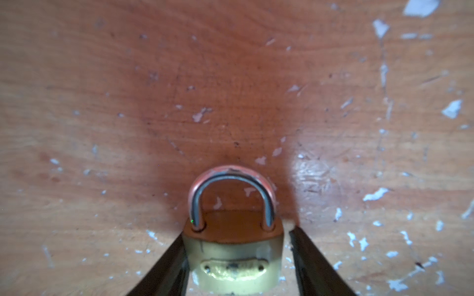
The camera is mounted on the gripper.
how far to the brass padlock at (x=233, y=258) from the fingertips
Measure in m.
roughly 0.021 m
